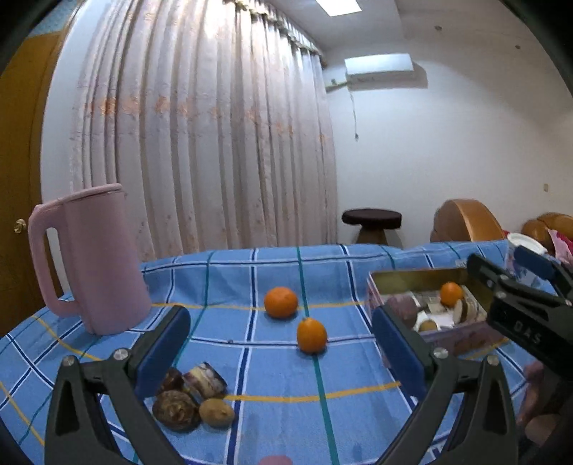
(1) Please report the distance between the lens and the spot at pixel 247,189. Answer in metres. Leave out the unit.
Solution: 1.32
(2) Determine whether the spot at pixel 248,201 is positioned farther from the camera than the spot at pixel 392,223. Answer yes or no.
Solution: no
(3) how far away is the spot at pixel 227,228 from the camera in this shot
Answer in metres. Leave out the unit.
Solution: 1.27
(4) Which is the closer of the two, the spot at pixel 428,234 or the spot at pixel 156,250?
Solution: spot at pixel 156,250
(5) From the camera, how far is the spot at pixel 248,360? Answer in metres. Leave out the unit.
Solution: 0.21
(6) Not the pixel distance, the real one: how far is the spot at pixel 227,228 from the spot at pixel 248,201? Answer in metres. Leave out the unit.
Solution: 0.22
